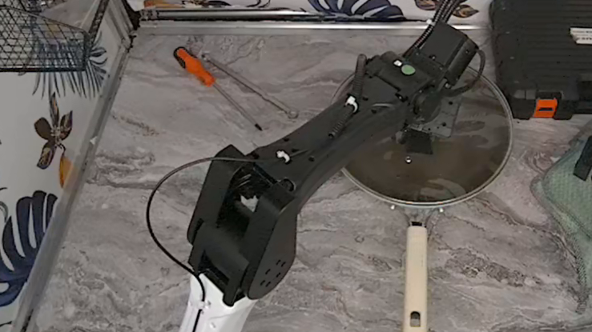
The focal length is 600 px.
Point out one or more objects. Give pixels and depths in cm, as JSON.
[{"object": "glass pot lid black knob", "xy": [467, 157], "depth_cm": 100.0}, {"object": "orange handled screwdriver", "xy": [183, 56], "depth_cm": 116.0}, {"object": "frying pan cream handle", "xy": [415, 264], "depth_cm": 81.3}, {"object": "black plastic tool case", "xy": [570, 54], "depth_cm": 111.3}]
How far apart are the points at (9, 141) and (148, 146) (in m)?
0.231
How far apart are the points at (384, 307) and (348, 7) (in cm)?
63.3
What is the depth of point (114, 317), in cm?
87.3
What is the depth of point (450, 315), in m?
0.873
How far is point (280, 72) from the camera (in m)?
1.161
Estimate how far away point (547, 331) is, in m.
0.859
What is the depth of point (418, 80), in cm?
66.6
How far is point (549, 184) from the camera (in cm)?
99.7
